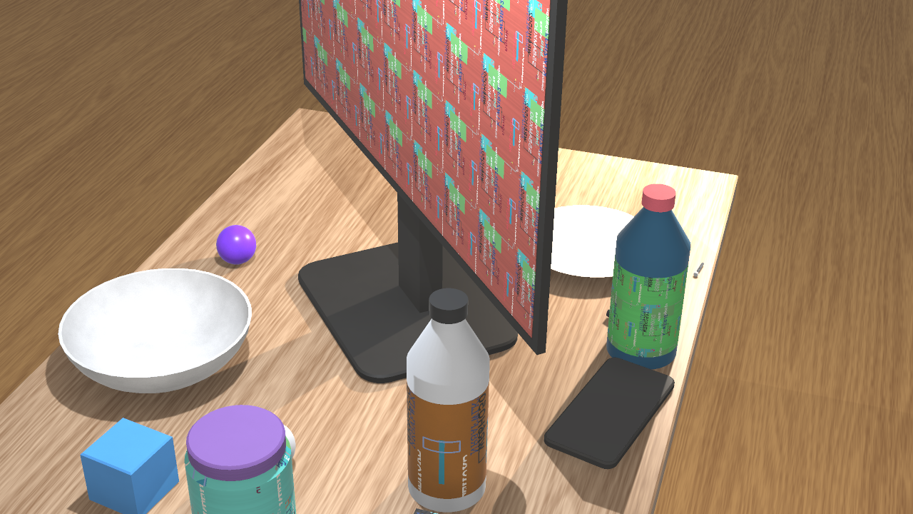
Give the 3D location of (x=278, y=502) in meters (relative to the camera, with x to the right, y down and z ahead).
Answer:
(-0.136, 0.188, 0.927)

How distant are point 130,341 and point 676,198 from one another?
0.661 metres

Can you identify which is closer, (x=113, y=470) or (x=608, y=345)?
(x=113, y=470)

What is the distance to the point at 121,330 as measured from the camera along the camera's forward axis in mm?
1196

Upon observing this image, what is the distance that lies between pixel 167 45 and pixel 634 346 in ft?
11.163

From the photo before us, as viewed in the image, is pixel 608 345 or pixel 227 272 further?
pixel 227 272

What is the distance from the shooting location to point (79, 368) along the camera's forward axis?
109.2 cm

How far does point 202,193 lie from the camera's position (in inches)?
131.97

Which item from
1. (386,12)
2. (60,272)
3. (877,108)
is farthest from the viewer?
(877,108)

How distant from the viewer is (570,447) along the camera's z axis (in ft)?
3.482

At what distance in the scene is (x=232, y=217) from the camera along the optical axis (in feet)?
4.611

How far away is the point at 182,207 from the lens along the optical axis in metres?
3.288

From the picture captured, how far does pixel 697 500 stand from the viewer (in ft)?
7.722

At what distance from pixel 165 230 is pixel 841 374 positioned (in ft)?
5.663

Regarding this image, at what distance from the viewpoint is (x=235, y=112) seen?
12.438 feet

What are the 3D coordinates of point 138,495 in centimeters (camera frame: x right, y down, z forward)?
(-25.7, 19.2, 97.9)

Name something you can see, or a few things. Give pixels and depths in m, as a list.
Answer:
- cube [130, 467]: 0.968 m
- phone [609, 412]: 1.102 m

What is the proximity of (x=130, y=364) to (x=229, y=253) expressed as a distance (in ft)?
0.606
